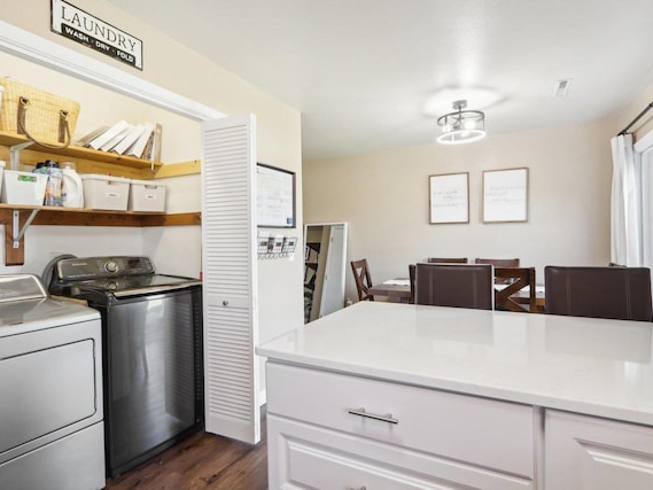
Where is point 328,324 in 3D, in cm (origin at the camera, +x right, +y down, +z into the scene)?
(1, 31, 142)

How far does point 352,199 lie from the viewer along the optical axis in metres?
4.89

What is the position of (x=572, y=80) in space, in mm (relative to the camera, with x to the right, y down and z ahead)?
(1726, -1156, 2630)

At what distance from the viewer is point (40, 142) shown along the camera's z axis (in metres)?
1.85

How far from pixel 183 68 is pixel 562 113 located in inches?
126

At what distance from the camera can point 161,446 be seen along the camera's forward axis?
203 centimetres

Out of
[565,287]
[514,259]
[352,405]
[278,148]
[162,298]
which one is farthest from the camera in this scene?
[514,259]

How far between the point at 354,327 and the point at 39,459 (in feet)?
4.70

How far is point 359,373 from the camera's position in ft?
3.15

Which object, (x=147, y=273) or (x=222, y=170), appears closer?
(x=222, y=170)

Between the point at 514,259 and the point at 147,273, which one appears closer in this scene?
the point at 147,273

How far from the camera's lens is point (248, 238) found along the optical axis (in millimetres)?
2027

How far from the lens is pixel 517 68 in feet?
7.89

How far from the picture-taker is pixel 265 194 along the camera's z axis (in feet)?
9.00

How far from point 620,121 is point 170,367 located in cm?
431

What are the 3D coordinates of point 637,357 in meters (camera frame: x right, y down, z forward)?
(0.84, 0.30, 1.01)

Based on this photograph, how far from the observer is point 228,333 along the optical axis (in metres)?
2.11

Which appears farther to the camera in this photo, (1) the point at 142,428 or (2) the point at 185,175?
(2) the point at 185,175

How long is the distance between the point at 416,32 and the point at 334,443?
6.52ft

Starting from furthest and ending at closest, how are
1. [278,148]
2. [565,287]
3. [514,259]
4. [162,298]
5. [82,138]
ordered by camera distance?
[514,259], [278,148], [82,138], [162,298], [565,287]

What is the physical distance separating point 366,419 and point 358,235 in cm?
395

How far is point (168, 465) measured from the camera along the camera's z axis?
1937mm

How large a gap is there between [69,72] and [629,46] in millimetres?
2934
